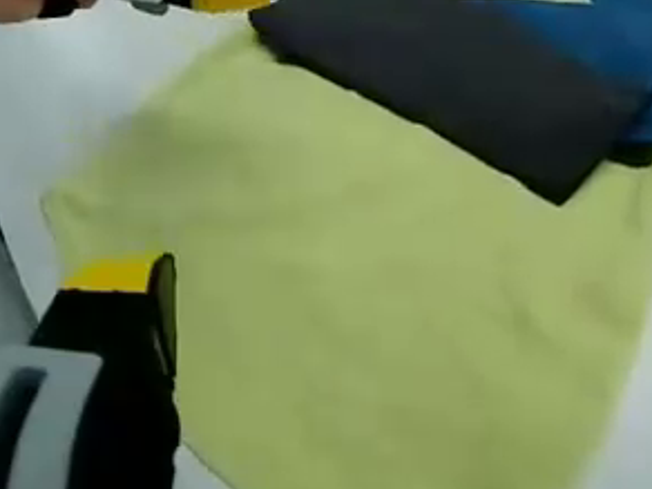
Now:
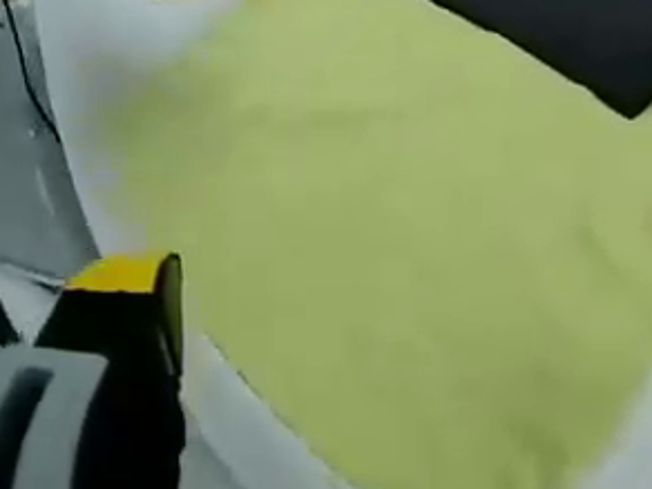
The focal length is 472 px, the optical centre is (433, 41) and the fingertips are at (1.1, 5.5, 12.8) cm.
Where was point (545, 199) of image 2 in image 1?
[481, 288]
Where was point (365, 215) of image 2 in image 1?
[307, 306]
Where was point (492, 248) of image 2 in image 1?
[433, 335]
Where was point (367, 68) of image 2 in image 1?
[298, 163]
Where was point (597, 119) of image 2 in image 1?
[525, 207]
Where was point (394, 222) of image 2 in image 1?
[336, 312]
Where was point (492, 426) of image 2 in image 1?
out of view
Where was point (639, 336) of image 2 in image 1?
[583, 407]
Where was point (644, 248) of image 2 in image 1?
[579, 328]
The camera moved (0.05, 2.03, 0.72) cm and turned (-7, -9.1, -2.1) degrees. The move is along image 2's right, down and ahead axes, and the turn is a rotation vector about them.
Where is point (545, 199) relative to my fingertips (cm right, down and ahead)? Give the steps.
In image 1: (481, 288)
Lens distortion: too large to triangulate
Depth ≈ 18.6 cm
Right of the camera ≈ 4.7 cm
Down from the camera ≈ 6.6 cm
From the fingertips = (right, down, depth) - fingertips = (4.7, 6.6, 18.6) - (1.1, 5.5, 12.8) = (3.6, 1.1, 5.8) cm
Is that point where the fingertips would close? no
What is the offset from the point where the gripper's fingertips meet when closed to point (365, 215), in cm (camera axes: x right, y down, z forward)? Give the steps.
In image 1: (307, 306)
Lens distortion: too large to triangulate
Depth ≈ 20.1 cm
Right of the camera ≈ -3.1 cm
Down from the camera ≈ 7.8 cm
From the fingertips = (right, down, depth) - fingertips = (-3.1, 7.8, 20.1) - (1.1, 5.5, 12.8) = (-4.2, 2.3, 7.3) cm
Is that point where the fingertips would close? no
